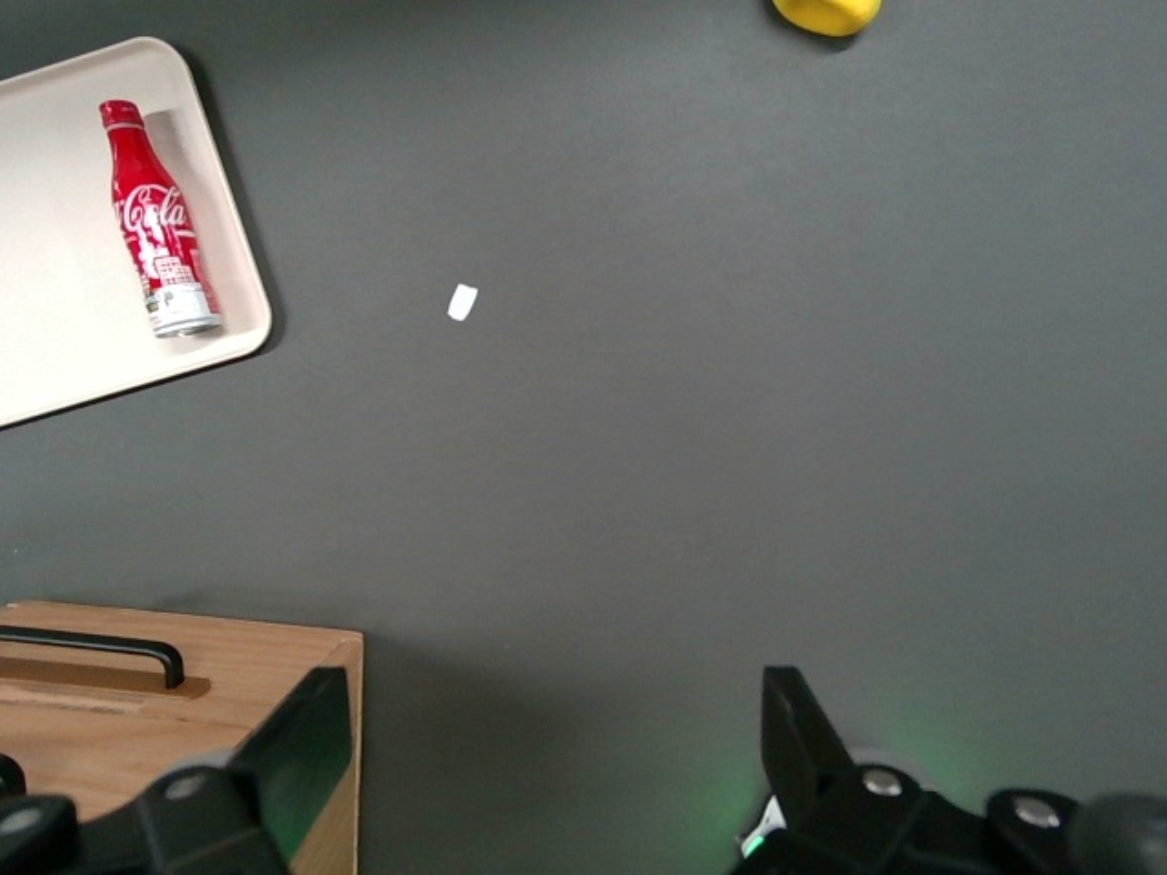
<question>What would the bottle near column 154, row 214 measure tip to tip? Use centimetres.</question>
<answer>It's about 18.8 centimetres long.</answer>
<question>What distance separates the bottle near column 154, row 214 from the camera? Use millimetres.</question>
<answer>562 millimetres.</answer>
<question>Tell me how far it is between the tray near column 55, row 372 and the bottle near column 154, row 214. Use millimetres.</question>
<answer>Around 187 millimetres, point to point.</answer>
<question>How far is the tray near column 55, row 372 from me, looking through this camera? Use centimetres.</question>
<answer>Its depth is about 62.3 centimetres.</answer>
